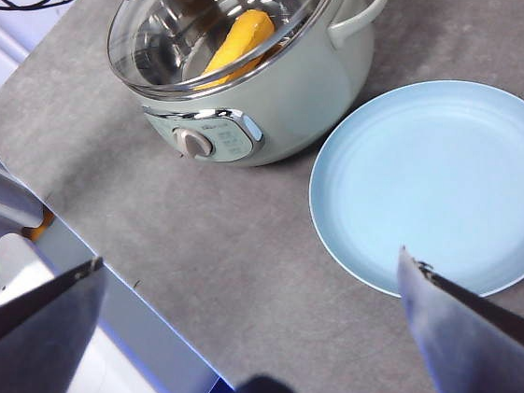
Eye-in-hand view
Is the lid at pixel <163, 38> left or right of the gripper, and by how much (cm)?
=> 10.1 cm to the left.
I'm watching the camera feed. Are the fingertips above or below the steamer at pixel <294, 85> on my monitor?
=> Below.
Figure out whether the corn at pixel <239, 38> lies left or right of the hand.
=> Left.
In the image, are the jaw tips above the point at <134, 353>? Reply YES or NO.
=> YES.
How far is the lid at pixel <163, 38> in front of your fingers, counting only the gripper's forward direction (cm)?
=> 38.1 cm.
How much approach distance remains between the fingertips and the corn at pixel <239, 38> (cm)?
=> 33.7 cm.
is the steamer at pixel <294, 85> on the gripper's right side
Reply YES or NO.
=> YES.
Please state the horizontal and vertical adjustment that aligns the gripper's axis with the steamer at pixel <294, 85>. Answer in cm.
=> 3.3 cm to the right; 2.5 cm up.
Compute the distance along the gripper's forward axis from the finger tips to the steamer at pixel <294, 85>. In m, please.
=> 0.241 m.
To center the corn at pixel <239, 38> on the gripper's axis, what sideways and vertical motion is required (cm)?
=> 1.6 cm to the left; 5.8 cm up.
